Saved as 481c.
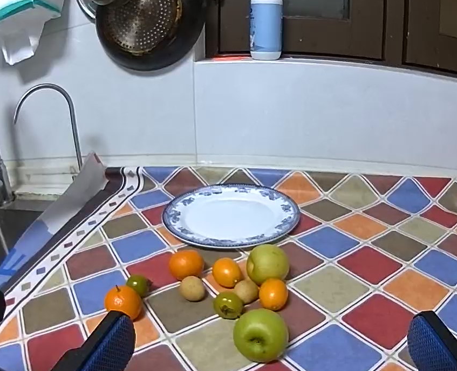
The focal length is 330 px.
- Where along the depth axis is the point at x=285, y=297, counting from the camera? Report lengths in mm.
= 330
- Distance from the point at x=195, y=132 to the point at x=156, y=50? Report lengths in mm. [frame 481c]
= 181
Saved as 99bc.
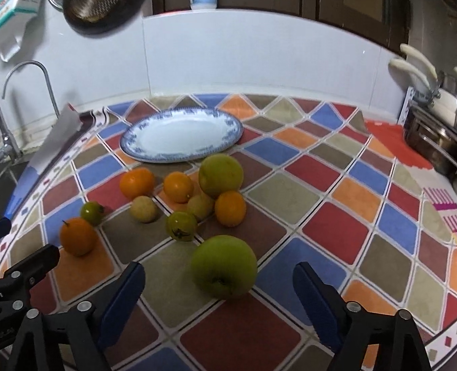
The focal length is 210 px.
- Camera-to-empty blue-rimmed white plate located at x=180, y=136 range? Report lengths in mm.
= 352
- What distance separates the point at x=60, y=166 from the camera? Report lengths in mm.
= 299
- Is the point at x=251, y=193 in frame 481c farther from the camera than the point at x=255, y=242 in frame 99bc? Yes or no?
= Yes
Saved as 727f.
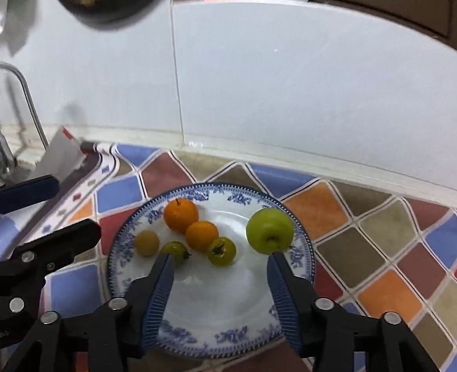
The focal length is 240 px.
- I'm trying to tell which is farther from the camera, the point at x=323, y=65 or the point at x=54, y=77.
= point at x=54, y=77
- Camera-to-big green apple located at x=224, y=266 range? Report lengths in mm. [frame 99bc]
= 124
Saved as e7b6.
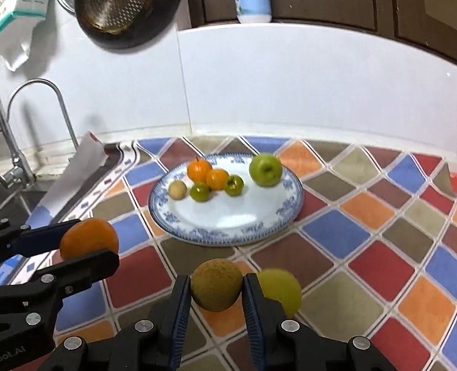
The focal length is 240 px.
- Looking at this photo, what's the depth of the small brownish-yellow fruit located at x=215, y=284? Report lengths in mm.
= 103
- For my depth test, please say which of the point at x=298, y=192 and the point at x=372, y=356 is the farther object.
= point at x=298, y=192
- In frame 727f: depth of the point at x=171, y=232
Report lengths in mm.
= 272
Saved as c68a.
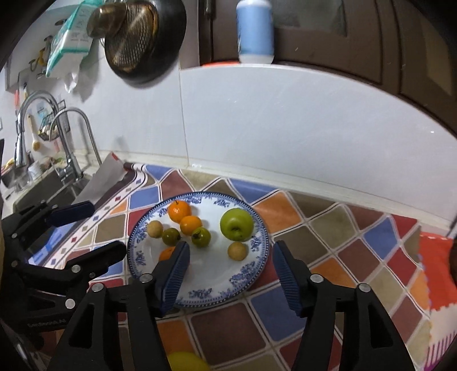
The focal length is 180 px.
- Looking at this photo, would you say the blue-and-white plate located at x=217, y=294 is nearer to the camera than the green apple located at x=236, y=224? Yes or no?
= Yes
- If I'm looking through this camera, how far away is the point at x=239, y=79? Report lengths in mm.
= 233
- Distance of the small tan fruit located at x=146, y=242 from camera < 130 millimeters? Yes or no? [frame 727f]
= No
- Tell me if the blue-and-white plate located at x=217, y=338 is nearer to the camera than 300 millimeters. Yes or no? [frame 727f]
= Yes
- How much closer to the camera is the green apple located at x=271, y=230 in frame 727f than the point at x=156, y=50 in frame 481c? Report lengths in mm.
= 337
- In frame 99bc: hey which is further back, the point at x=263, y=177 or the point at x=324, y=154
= point at x=324, y=154
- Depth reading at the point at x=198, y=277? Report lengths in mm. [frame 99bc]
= 131
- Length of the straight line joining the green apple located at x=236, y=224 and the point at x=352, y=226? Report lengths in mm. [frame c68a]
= 206
